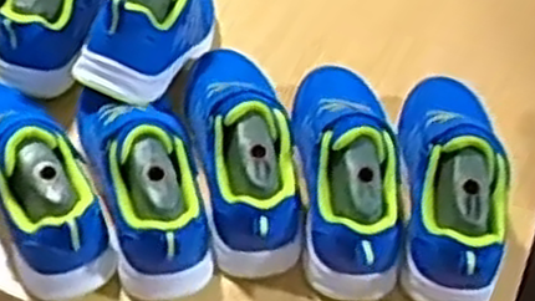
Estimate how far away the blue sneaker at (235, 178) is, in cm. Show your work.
Opposite edges: (222, 48), (271, 277)
True span across the view ≈ 17.5 cm
Apparent span = sqrt((271 - 222)^2 + (277 - 48)^2) = 234 px
Focal length ≈ 920 px
Distance from the camera = focal length * true span / apparent span = 920 * 17.5 / 234 = 68.8 cm
